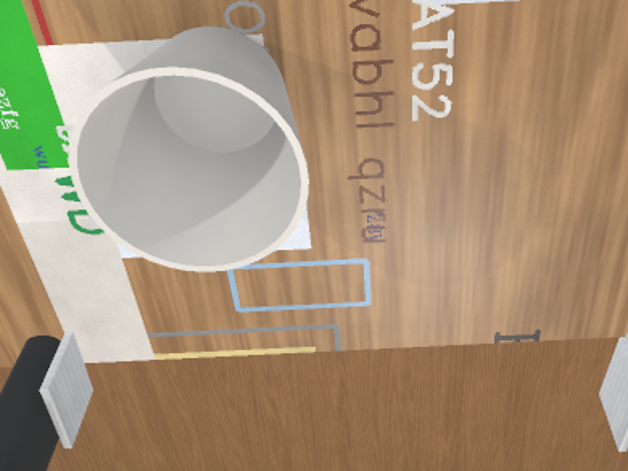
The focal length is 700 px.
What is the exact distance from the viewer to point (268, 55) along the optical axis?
1.043 feet

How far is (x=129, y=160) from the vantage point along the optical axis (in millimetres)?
310

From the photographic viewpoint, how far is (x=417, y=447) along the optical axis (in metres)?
1.95

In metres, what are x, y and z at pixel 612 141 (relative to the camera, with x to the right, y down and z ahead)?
(0.148, -0.047, 0.341)

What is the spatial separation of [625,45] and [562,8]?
0.117 ft

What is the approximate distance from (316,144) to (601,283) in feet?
0.61

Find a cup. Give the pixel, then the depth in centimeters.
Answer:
(194, 154), 34.3 centimeters

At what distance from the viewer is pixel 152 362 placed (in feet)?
5.82

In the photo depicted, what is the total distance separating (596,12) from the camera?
1.001 ft

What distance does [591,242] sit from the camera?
37.7 cm

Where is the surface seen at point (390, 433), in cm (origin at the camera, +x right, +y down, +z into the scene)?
(21.3, 55.0, 191.6)

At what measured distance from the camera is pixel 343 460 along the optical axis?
199.3cm

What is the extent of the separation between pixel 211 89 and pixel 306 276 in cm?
12.1

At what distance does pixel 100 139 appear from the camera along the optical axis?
0.941 ft
